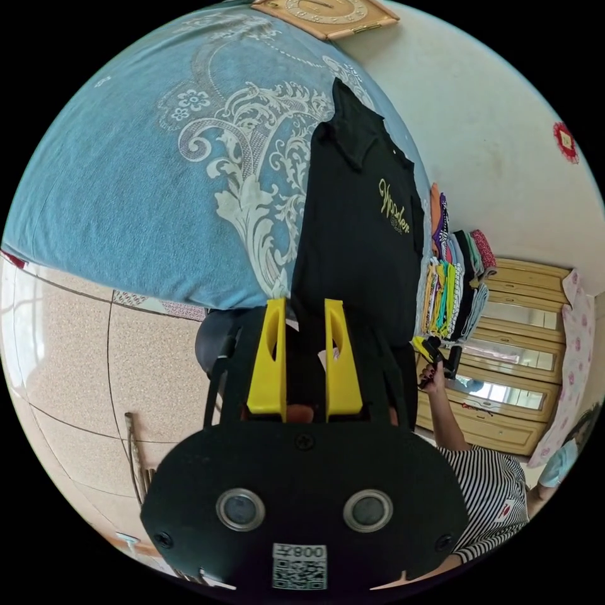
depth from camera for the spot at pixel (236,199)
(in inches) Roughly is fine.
The depth is 8 in.
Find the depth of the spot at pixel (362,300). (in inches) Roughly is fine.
Roughly 17 in.
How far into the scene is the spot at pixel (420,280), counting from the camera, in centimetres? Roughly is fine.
Roughly 92 cm.
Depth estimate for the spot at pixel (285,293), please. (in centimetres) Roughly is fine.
Close to 27 cm.
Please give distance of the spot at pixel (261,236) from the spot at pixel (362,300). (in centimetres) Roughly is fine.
Best guess: 31 cm.
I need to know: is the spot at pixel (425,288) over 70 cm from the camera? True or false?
True.
